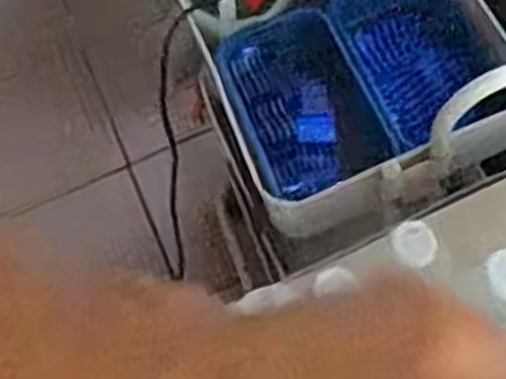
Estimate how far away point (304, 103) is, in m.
0.929
